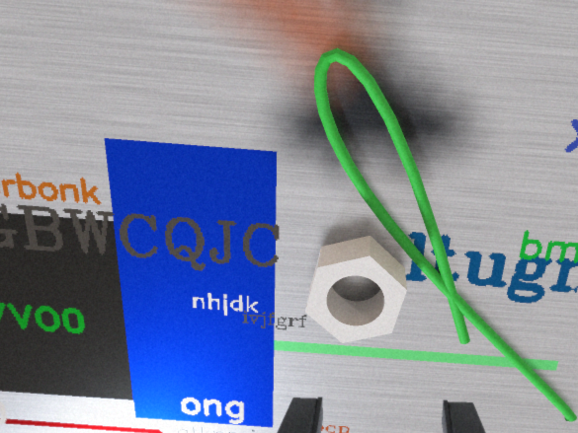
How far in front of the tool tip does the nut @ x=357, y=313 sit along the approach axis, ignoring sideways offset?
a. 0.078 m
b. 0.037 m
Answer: a. 0.078 m
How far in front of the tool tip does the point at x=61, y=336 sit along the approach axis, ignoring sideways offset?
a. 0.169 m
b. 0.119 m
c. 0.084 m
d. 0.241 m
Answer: c. 0.084 m
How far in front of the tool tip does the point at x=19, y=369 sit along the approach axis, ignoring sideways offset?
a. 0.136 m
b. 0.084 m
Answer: b. 0.084 m
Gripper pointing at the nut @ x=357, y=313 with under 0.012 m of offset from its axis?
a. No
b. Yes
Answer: a. No
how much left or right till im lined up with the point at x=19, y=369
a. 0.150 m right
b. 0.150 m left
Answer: b. 0.150 m left
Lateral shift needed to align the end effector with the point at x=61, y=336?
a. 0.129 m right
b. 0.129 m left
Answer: b. 0.129 m left
